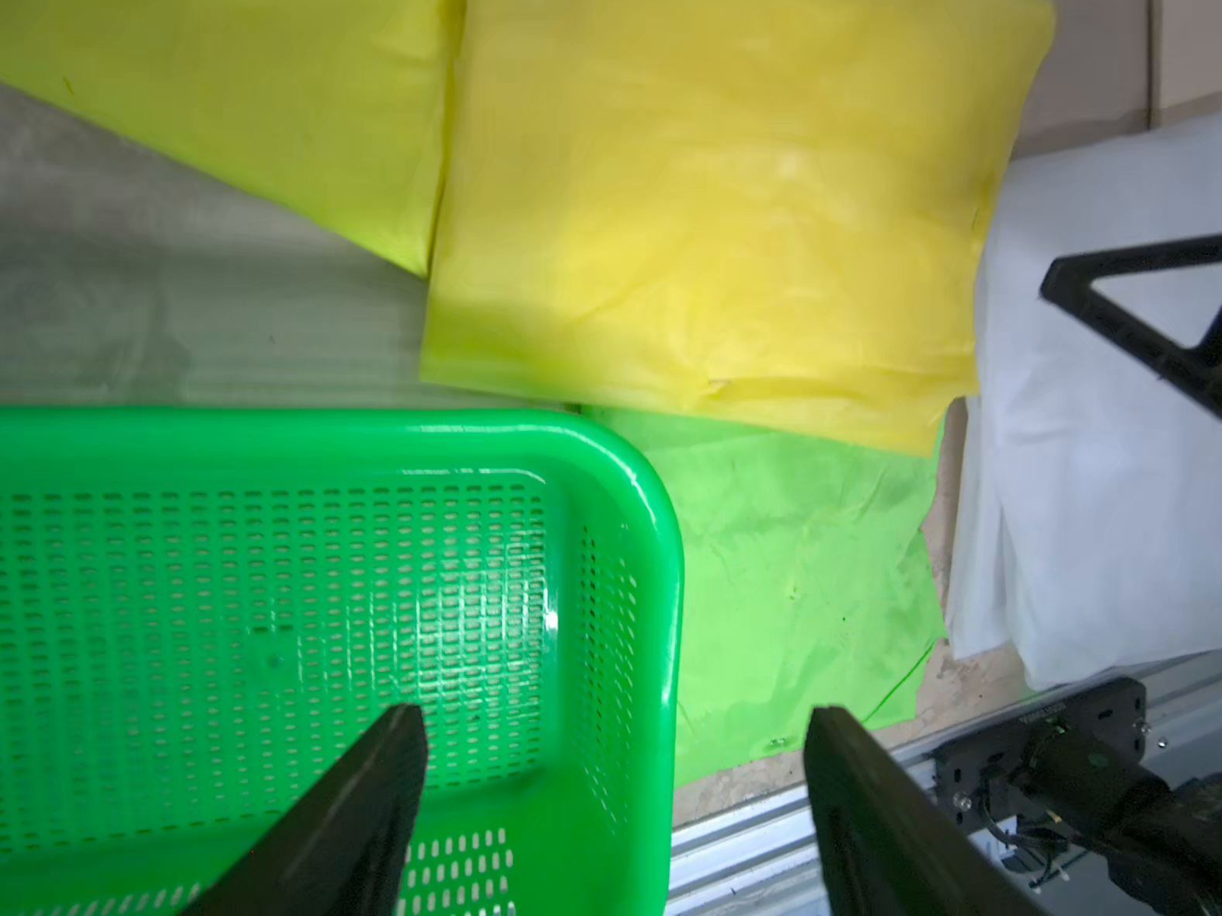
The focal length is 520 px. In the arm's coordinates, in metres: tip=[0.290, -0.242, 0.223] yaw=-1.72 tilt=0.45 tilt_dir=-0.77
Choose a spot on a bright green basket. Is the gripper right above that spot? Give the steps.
Bright green basket: at (182, 587)
Going straight down, the gripper lands at: (532, 495)
Error right in the image: about -0.169 m
Error up in the image: about -0.034 m
Image right, in the arm's axes = (cos(yaw), sin(yaw)) = (cos(-1.72), sin(-1.72)) = (-0.149, -0.989)
Image up, in the arm's axes = (-sin(yaw), cos(yaw)) = (0.989, -0.149)
Move = error right * image right + error up * image up = -0.169 * (-0.149, -0.989) + (-0.034) * (0.989, -0.149) = (-0.008, 0.172) m
Goal = tip + move = (0.290, -0.242) + (-0.008, 0.172) = (0.282, -0.070) m
Distance to move = sqrt((-0.008)^2 + 0.172^2) = 0.172 m
Lined up (within 0.02 m)? 0.172 >= 0.02, so no
